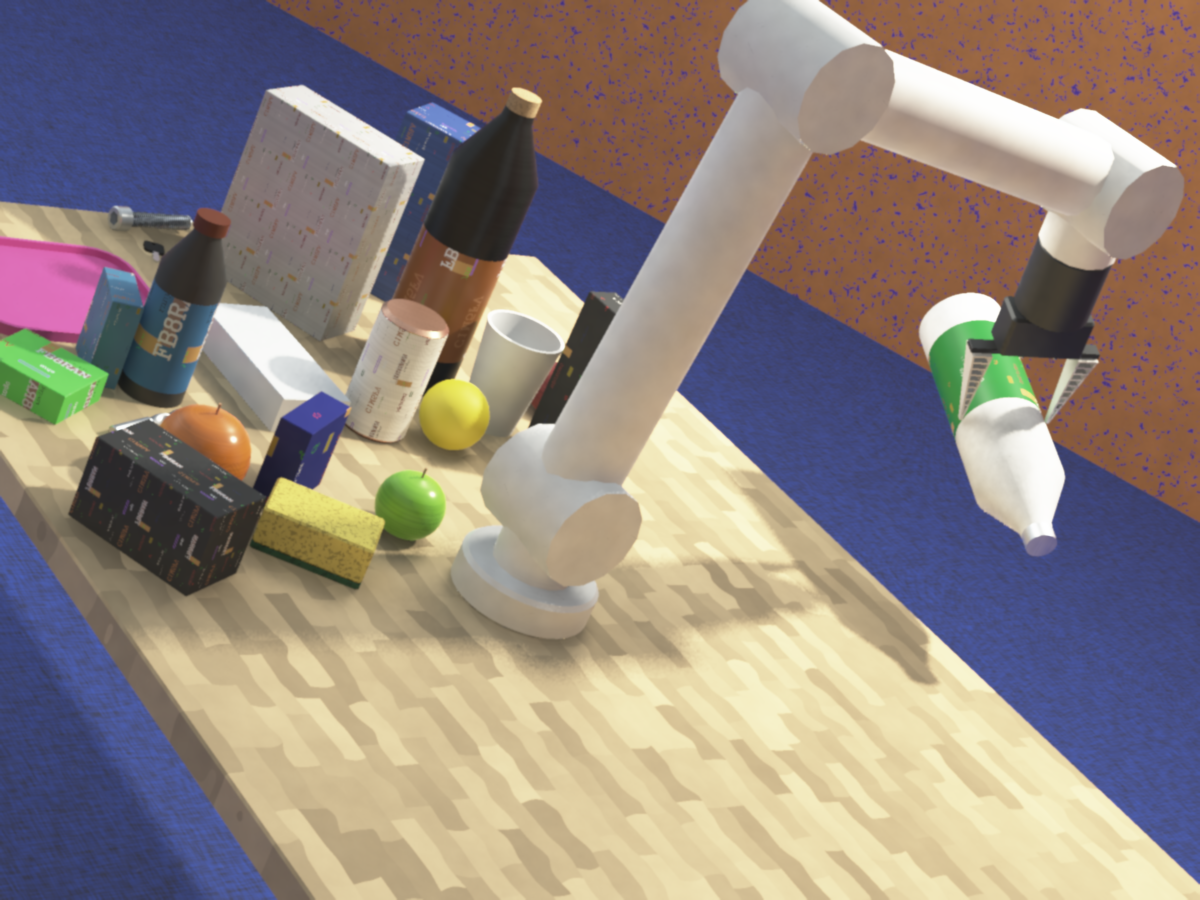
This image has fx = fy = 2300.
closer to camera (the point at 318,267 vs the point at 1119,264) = point at 318,267
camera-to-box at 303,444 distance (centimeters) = 192
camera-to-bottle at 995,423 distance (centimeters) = 223
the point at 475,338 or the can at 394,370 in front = can at 394,370
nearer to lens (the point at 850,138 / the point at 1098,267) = point at 850,138
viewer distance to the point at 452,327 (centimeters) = 223
